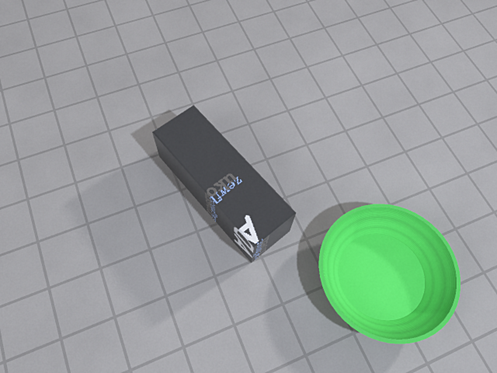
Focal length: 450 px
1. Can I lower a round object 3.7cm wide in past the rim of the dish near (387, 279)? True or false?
true
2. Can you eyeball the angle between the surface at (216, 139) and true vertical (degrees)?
90
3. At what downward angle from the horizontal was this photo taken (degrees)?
65
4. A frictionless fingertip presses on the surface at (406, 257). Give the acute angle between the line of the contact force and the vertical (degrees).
0
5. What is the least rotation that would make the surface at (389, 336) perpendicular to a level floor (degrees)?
37
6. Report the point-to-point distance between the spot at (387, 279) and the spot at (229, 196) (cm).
9.9
